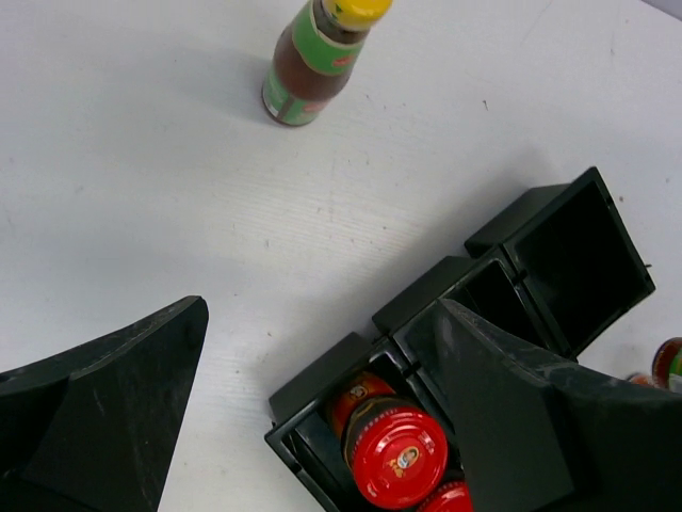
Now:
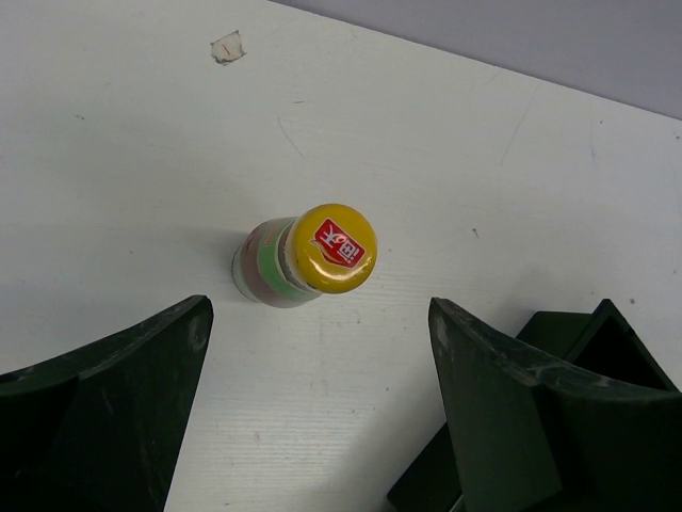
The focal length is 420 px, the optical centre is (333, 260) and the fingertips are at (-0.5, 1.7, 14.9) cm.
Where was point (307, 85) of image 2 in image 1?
out of view
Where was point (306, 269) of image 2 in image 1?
out of view
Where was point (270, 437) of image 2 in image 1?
[277, 247]
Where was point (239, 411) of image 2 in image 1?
[254, 219]
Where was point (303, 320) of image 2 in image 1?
[319, 151]
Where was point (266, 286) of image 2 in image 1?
[305, 67]
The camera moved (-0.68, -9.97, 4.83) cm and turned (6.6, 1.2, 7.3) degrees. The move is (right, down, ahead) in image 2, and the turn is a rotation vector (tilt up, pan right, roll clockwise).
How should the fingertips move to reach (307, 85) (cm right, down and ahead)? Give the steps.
Same point in image 1: out of view, so can't triangulate
Estimated depth ≈ 35.3 cm
Right of the camera = (x - centre x) * depth / focal length = (307 - 333) * 35.3 / 420 = -2.2 cm
Down from the camera = (y - centre y) * depth / focal length = (85 - 260) * 35.3 / 420 = -14.7 cm
From the fingertips = (right, down, depth) - fingertips = (-2.2, -14.7, 35.3) - (-0.5, 1.7, 14.9) = (-1.7, -16.4, 20.4) cm
Is that point where the fingertips would close? no
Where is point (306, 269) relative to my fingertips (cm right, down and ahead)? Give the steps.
Same point in image 1: out of view, so can't triangulate
Estimated depth ≈ 15.0 cm
Right of the camera = (x - centre x) * depth / focal length = (306 - 333) * 15.0 / 420 = -1.0 cm
Down from the camera = (y - centre y) * depth / focal length = (269 - 260) * 15.0 / 420 = 0.3 cm
From the fingertips = (right, down, depth) - fingertips = (-1.0, 0.3, 15.0) - (-0.5, 1.7, 14.9) = (-0.5, -1.4, 0.1) cm
Is that point where the fingertips would close? maybe
